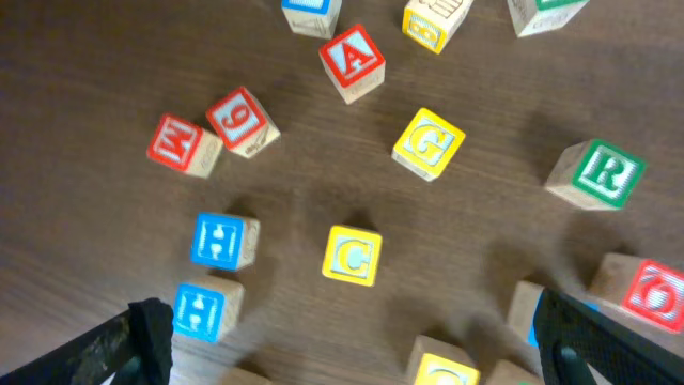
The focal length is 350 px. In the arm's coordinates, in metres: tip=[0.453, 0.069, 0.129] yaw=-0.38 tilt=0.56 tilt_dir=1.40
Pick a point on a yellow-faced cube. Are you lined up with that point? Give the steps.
Yellow-faced cube: pixel (355, 244)
Where the gripper would land: (363, 268)
Offset right in the picture ~ -0.004 m
Offset up in the picture ~ 0.013 m
Picture right, in the arm's axes = (cos(yaw), sin(yaw)) = (cos(-0.38), sin(-0.38)) = (0.929, -0.371)
Picture up, in the arm's axes = (-sin(yaw), cos(yaw)) = (0.371, 0.929)
Move = offset right * picture right + offset up * picture up = -0.004 * (0.929, -0.371) + 0.013 * (0.371, 0.929) = (0.001, 0.014) m
Target = tip + move = (0.453, 0.069) + (0.001, 0.014) = (0.454, 0.083) m
Distance to move = sqrt(0.001**2 + 0.014**2) = 0.014 m
Lined up (within 0.02 m)? 0.014 < 0.02, so yes
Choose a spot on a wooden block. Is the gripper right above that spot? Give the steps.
Wooden block: pixel (238, 118)
Where the gripper would land: (363, 268)
Offset right in the picture ~ -0.078 m
Offset up in the picture ~ 0.090 m
Picture right, in the arm's axes = (cos(yaw), sin(yaw)) = (cos(-0.38), sin(-0.38)) = (0.929, -0.371)
Picture up, in the arm's axes = (-sin(yaw), cos(yaw)) = (0.371, 0.929)
Move = offset right * picture right + offset up * picture up = -0.078 * (0.929, -0.371) + 0.090 * (0.371, 0.929) = (-0.039, 0.113) m
Target = tip + move = (0.453, 0.069) + (-0.039, 0.113) = (0.414, 0.182) m
Distance to move = sqrt((-0.039)**2 + 0.113**2) = 0.120 m
Lined up (within 0.02 m)? 0.120 >= 0.02, so no
